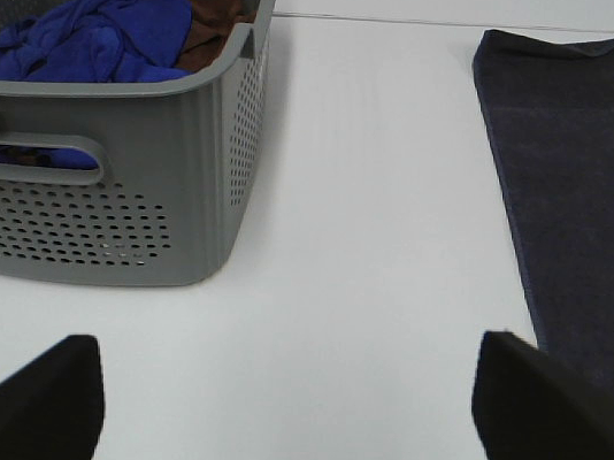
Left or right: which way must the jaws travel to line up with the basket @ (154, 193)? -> left
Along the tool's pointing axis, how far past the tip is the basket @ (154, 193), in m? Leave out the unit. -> 0.226
